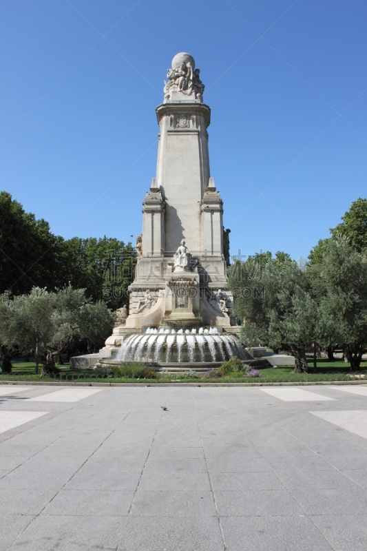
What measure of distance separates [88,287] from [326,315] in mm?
38766

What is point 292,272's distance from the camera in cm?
2377

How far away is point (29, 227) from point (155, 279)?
18.9 metres

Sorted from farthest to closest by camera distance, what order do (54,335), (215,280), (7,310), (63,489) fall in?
1. (215,280)
2. (54,335)
3. (7,310)
4. (63,489)

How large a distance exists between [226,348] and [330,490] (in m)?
17.8

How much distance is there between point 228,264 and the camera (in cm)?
3300

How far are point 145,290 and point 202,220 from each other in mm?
6631

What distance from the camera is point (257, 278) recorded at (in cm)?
2409

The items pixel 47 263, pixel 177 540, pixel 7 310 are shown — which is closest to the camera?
pixel 177 540

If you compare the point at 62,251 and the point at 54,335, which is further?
the point at 62,251

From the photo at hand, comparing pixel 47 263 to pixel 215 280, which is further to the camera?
pixel 47 263

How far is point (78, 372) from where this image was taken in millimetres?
23281

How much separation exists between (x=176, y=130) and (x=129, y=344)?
17792 mm

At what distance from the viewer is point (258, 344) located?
27172mm

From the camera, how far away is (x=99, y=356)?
26.0 metres

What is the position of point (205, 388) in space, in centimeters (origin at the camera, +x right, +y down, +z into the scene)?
(76, 389, 1548)

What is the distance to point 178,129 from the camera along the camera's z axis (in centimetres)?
3378

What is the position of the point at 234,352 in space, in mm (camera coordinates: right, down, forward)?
(2647, 3988, 23297)

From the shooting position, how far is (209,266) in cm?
3145

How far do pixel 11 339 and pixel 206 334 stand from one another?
32.8 feet

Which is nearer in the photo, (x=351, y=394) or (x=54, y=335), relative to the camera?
(x=351, y=394)

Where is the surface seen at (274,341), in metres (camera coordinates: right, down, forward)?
(4.40, 3.18, 21.72)

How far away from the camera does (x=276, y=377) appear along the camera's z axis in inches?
688
